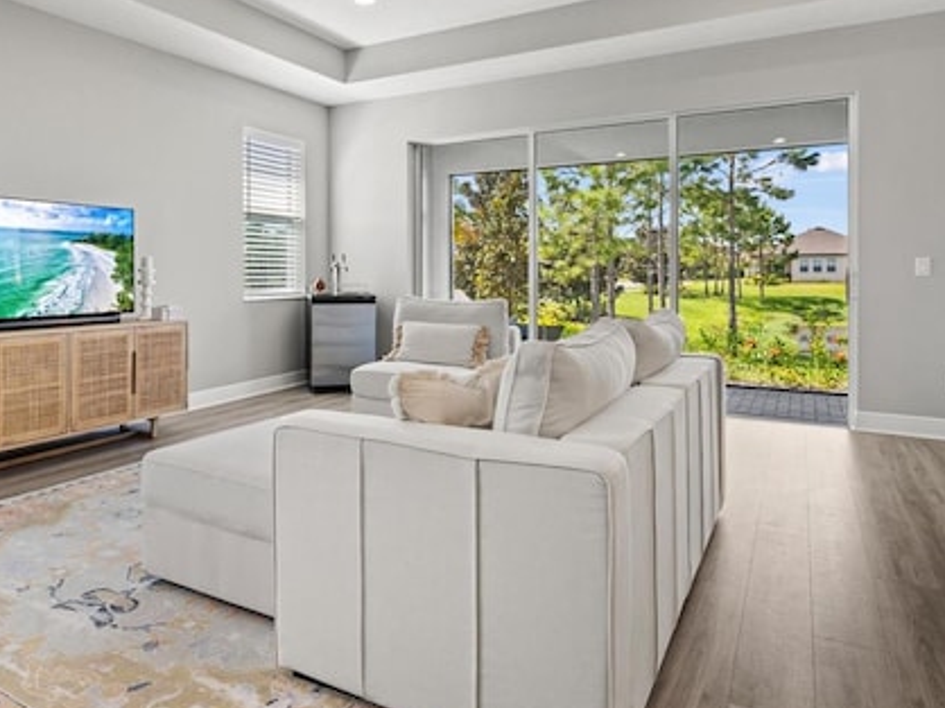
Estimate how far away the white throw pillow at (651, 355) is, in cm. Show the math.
Edges: (628, 319), (641, 382)
Physical size ~ 23.6 cm
Apparent size = sqrt((641 - 628)**2 + (382 - 319)**2) = 64 px
Focal length ~ 700 px
Distance from the camera = focal length * physical size / apparent size = 700 * 23.6 / 64 = 258.1 cm
